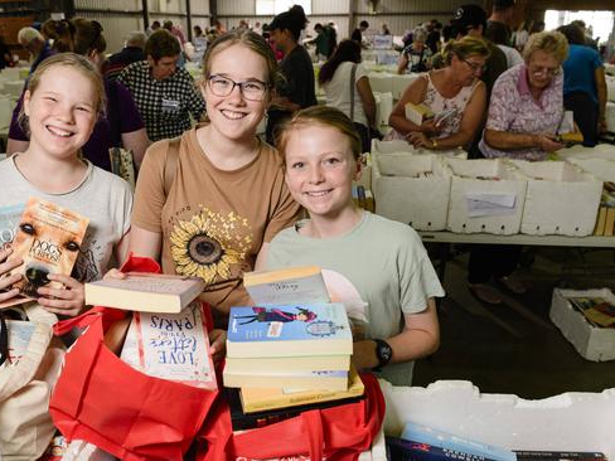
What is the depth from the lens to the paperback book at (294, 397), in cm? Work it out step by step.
Opposite edges: (241, 403), (362, 381)
Real size across the view ≈ 21.8 cm
Apparent size = √((362 - 241)² + (403 - 381)²) = 123 px
Focal length ≈ 550 px
Depth = focal length · real size / apparent size = 550 · 21.8 / 123 = 97.5 cm
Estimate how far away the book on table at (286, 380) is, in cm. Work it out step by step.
Opposite edges: (222, 382), (349, 381)
Real size across the view ≈ 22.4 cm
Apparent size = √((349 - 222)² + (382 - 381)²) = 127 px
Depth = focal length · real size / apparent size = 550 · 22.4 / 127 = 97.0 cm
